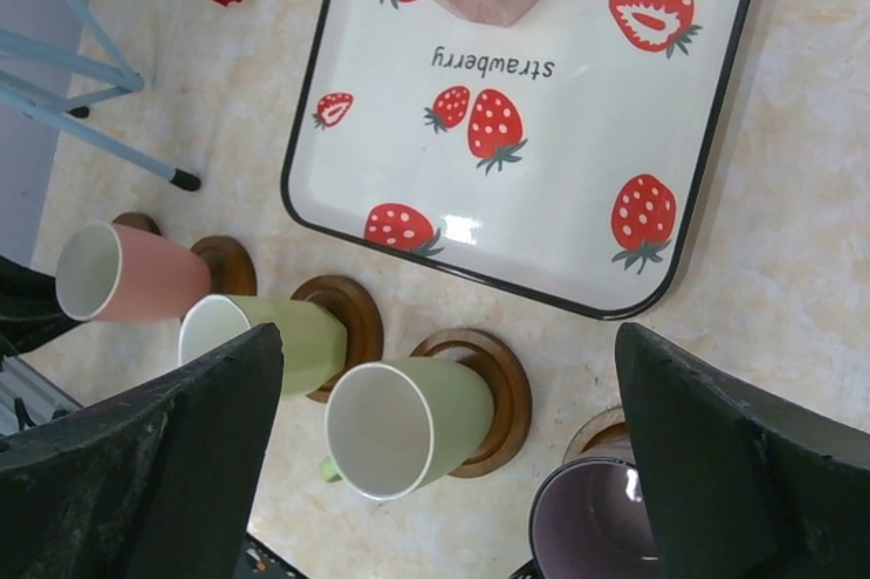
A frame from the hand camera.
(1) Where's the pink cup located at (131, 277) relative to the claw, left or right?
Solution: left
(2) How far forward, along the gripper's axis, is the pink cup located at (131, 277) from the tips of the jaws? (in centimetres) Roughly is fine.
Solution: 21
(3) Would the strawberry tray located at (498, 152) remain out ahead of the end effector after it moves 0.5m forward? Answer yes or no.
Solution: No.
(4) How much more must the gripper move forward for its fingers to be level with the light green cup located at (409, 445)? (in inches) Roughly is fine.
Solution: 3
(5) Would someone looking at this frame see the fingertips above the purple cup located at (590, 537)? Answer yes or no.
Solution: Yes.
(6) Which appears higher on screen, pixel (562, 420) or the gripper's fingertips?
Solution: The gripper's fingertips.
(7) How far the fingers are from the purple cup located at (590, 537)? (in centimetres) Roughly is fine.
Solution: 28
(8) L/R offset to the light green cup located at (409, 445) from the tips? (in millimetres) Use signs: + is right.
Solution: -32
